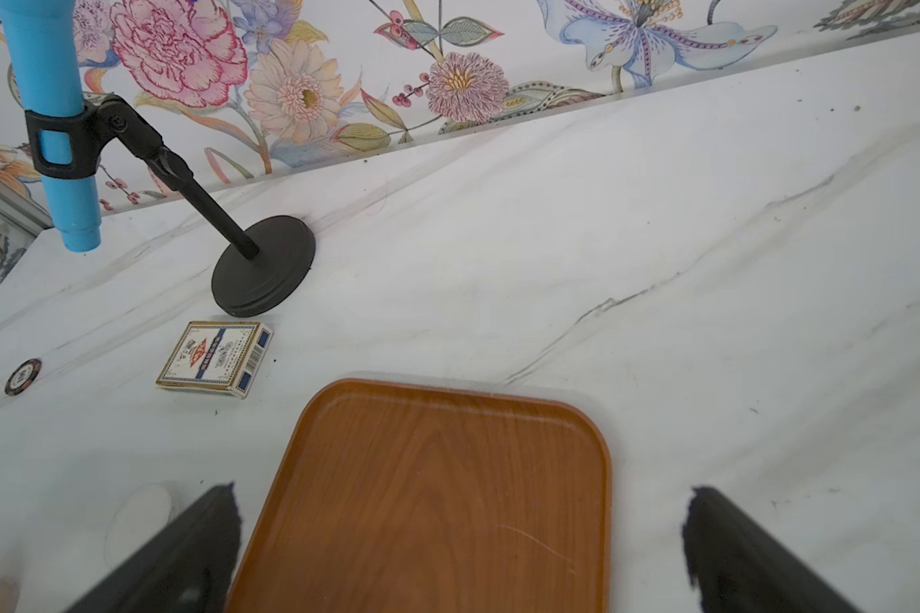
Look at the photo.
Given the gripper's current pointing direction, how far ahead of the fingertips is the microphone stand at column 266, row 260 in m? 0.344
Find the left/right offset of the microphone stand at column 266, row 260 relative to the tips of the gripper. Measure in m. Positive means right. -0.199
